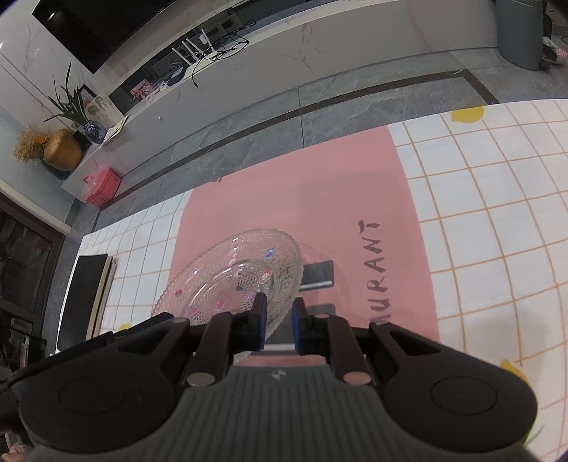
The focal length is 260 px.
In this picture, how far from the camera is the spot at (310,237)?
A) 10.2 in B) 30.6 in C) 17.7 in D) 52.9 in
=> A)
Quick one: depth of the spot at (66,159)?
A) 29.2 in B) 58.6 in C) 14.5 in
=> B)
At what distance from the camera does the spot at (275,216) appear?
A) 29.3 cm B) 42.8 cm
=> A)
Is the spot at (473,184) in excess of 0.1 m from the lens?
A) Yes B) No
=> A)
